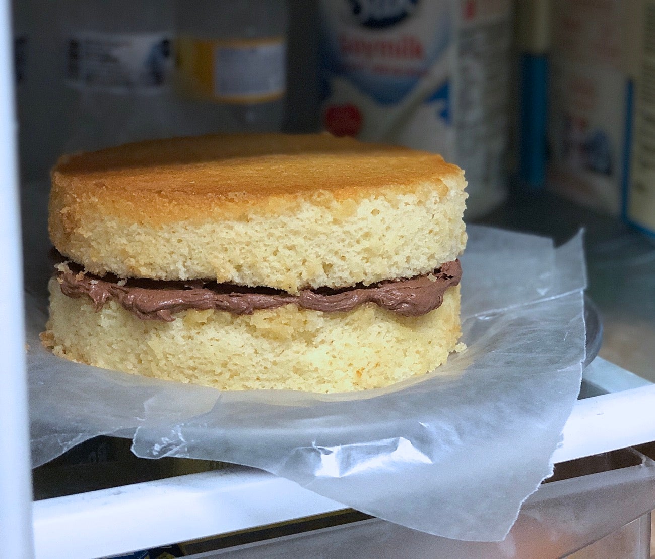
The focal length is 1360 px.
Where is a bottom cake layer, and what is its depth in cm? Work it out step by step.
Pixel: (259, 345)
Edge pixels: (43, 338), (452, 348)
Size in pixels = √((452 − 43)² + (348 − 338)²) = 409 px
Physical size ≈ 16.4 cm
Depth = focal length × physical size / size in pixels = 1360 × 16.4 / 409 = 54.5 cm
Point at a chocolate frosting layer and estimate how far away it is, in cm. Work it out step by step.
Pixel: (257, 299)
Edge pixels: (63, 292), (456, 283)
Size in pixels = √((456 − 63)² + (292 − 283)²) = 393 px
Physical size ≈ 15.7 cm
Depth = focal length × physical size / size in pixels = 1360 × 15.7 / 393 = 54.3 cm
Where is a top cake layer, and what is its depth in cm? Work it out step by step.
Pixel: (259, 209)
Edge pixels: (52, 209), (462, 213)
Size in pixels = √((462 − 52)² + (213 − 209)²) = 410 px
Physical size ≈ 16.3 cm
Depth = focal length × physical size / size in pixels = 1360 × 16.3 / 410 = 54.1 cm
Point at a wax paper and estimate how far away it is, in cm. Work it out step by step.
Pixel: (373, 435)
Edge pixels: (35, 443), (578, 384)
Size in pixels = √((578 − 35)² + (443 − 384)²) = 546 px
Physical size ≈ 20.5 cm
Depth = focal length × physical size / size in pixels = 1360 × 20.5 / 546 = 51.1 cm
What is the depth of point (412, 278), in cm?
55.7
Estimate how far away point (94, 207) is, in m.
0.544
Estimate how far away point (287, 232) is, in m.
0.523
